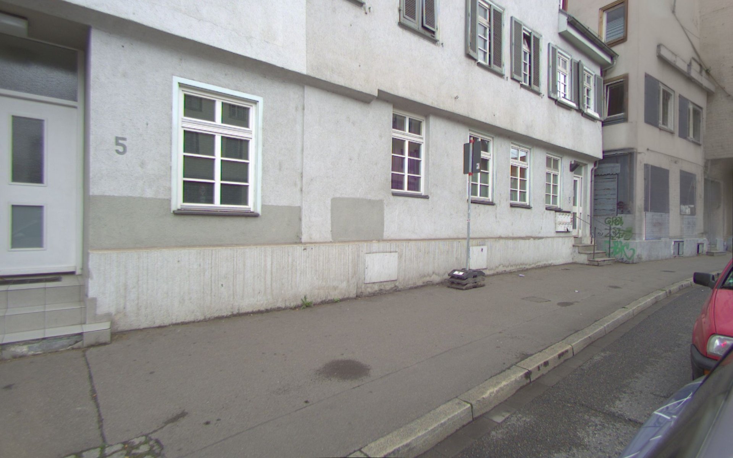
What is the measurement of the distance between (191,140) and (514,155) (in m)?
8.75

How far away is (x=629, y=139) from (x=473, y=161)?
781cm

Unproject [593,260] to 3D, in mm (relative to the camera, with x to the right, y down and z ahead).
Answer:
(7502, 1133, 12259)

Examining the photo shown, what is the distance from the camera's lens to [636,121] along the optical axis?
13226mm

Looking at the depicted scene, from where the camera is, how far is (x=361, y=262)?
22.5 feet

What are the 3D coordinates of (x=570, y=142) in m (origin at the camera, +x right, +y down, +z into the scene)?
(6.61, -2.51, 12.00)

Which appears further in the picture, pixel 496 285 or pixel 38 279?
pixel 496 285

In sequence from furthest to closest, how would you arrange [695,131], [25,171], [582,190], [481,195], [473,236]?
1. [695,131]
2. [582,190]
3. [481,195]
4. [473,236]
5. [25,171]

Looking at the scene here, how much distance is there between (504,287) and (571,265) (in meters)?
4.98

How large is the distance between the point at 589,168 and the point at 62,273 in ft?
49.6

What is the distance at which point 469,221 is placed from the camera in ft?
30.0

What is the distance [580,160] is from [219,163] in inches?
499

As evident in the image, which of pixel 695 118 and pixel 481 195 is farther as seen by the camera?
pixel 695 118

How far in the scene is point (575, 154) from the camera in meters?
12.9

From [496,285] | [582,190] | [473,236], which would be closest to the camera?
[496,285]

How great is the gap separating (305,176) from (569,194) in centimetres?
1020

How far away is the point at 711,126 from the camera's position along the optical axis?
53.1 feet

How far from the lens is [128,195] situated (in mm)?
4673

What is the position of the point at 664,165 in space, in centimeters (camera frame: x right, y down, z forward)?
(1135, -215, 1417)

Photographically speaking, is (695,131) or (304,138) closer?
(304,138)

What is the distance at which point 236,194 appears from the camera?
559 cm

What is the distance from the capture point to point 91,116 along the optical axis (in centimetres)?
446

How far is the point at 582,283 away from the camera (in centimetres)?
842
